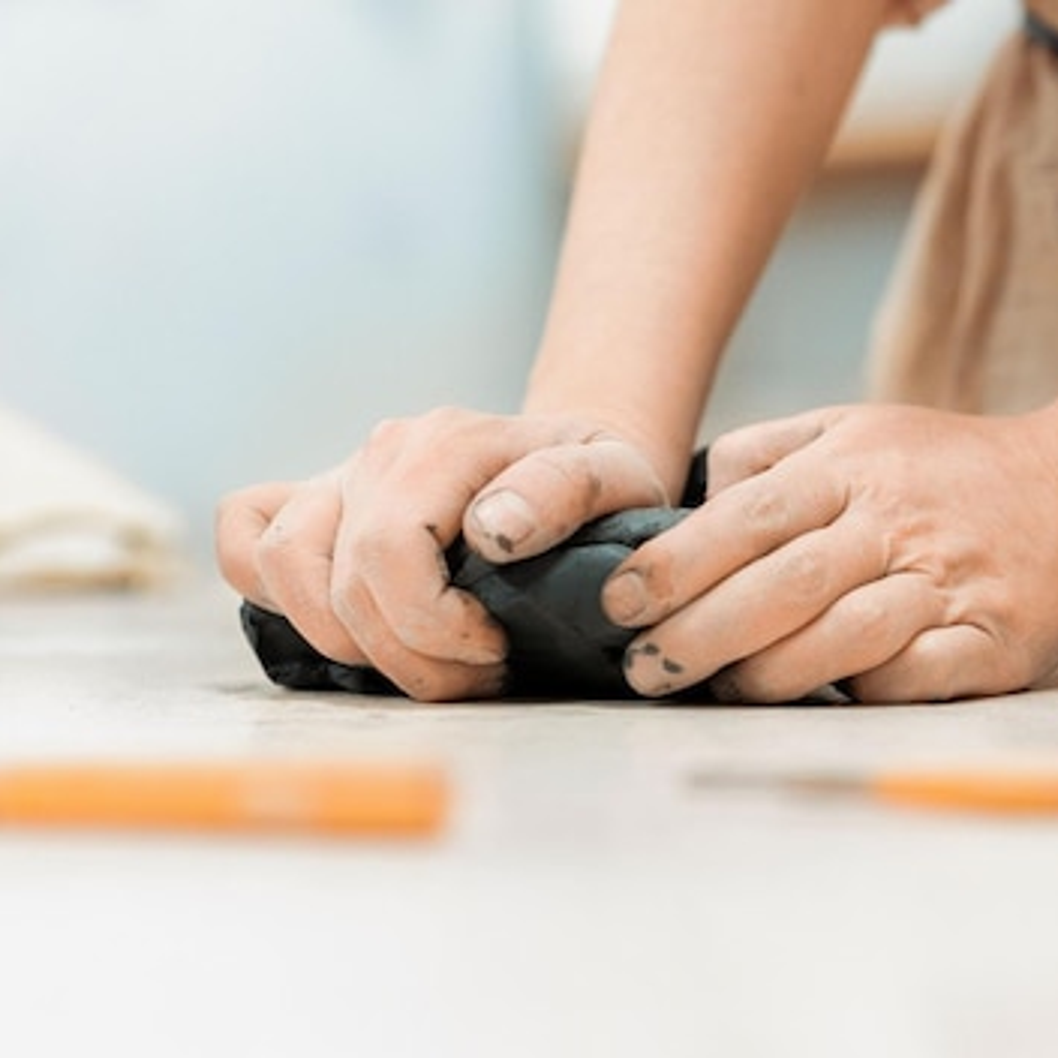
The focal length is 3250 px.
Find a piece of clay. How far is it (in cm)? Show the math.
Position in the image: (518, 605)
Endpoints: (262, 668), (686, 512)
Span in the image = sqrt((686 - 262)^2 + (668 - 512)^2) = 452 px
Actual span: about 12.5 cm
Distance = focal length * actual span / span in the image = 3250 * 12.5 / 452 = 89.9 cm
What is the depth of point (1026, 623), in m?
0.947
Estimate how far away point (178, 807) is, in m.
0.659
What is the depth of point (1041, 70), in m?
1.240
